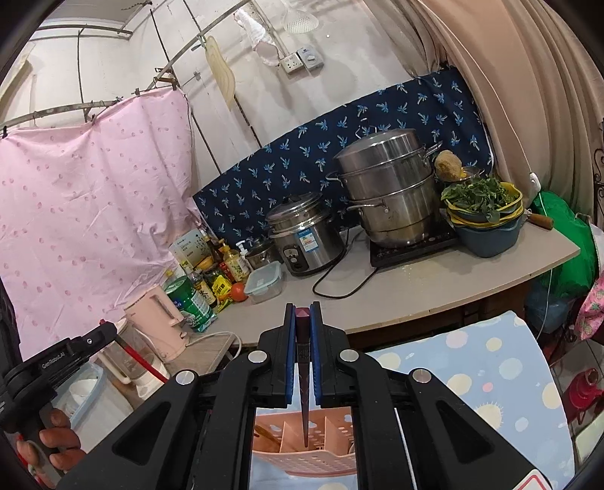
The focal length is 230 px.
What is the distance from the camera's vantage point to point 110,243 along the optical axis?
2.235ft

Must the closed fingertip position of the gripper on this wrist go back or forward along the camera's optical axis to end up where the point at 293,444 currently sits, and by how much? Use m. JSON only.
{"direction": "forward", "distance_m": 0.125}

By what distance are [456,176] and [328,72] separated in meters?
0.728

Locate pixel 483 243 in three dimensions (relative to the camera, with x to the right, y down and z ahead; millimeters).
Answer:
(448, -24, 455)

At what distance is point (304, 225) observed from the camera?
786 millimetres

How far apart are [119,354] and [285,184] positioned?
94.0 cm

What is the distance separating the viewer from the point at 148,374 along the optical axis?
1.753 feet

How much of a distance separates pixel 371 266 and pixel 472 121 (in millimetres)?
698

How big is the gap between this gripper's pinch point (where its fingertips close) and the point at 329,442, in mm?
228

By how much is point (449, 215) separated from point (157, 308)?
3.114ft

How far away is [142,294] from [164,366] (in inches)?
9.76

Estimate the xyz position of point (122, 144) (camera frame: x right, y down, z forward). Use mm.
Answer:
(-851, -513, 758)

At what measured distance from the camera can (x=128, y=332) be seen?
0.543 metres

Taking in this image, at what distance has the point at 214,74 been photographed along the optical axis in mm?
764

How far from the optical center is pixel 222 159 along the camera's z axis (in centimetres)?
114.1

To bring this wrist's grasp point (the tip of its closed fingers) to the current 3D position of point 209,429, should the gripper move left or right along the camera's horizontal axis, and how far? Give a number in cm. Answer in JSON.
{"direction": "left", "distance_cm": 2.4}

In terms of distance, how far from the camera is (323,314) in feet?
2.042

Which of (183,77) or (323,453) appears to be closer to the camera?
(323,453)

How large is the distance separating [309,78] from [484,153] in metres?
0.817

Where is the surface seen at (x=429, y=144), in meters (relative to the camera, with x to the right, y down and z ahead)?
(0.513, -0.446, 0.783)

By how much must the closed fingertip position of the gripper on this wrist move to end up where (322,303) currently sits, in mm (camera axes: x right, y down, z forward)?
(53, 110, 543)

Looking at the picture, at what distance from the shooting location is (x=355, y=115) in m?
0.804

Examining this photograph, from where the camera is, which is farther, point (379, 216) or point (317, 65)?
point (317, 65)

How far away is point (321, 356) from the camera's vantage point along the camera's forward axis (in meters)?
0.077

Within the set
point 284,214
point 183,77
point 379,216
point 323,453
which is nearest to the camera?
point 323,453

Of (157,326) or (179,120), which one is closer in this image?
(157,326)

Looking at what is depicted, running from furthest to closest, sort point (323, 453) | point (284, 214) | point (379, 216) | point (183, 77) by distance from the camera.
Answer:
1. point (183, 77)
2. point (284, 214)
3. point (379, 216)
4. point (323, 453)
